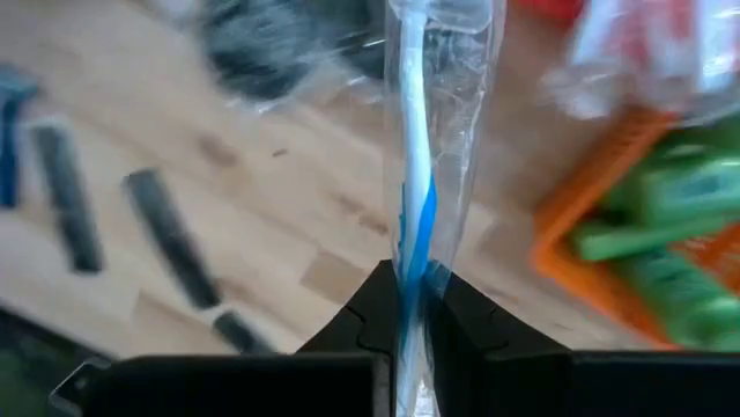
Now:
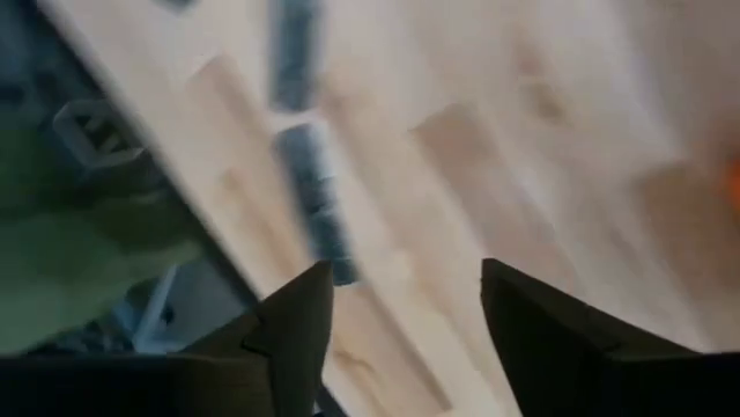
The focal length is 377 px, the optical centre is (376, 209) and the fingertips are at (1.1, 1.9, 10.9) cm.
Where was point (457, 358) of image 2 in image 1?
out of view
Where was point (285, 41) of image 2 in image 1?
[178, 269]
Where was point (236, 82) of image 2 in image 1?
[164, 304]
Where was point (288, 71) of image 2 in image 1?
[193, 283]
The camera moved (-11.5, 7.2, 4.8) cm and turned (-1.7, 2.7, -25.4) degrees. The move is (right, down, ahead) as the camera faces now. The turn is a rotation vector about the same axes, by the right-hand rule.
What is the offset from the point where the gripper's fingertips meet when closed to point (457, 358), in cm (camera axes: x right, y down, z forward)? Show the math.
Same point in image 1: out of view, so can't triangulate
Depth by eye ≈ 29.5 cm
Right of the camera = (x - centre x) · depth / focal length = (457 - 376) · 29.5 / 377 = 6.3 cm
Down from the camera = (y - centre y) · depth / focal length = (358 - 209) · 29.5 / 377 = 11.7 cm
Offset = (right, down, depth) - fingertips = (6.3, 11.7, 29.5) - (1.1, 1.9, 10.9) = (5.2, 9.8, 18.6) cm
Between the fingers? no
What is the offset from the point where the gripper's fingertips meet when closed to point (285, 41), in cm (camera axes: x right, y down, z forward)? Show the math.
Same point in image 1: (178, 269)
Lens distortion: small
Without the rotation = (178, 269) rotated by (1.7, -2.7, 25.4) degrees = (151, 163)
Parallax in x = 151 - 285 = -134 px
Pixels from centre = 151 - 376 = -225 px
Depth = (focal length · move right - pixels from centre · move ahead) / parallax = (377 · (-11.5) - (-225) · 4.8) / (-134) = (-4335.5 - (-1080)) / (-134) = -3255.5 / (-134) = 24.3 cm
Right of the camera ≈ -6.0 cm
Down from the camera ≈ -10.9 cm
Offset = (right, down, depth) - fingertips = (-6.0, -10.9, 24.3) - (1.1, 1.9, 10.9) = (-7.1, -12.8, 13.4) cm
Between the fingers? no
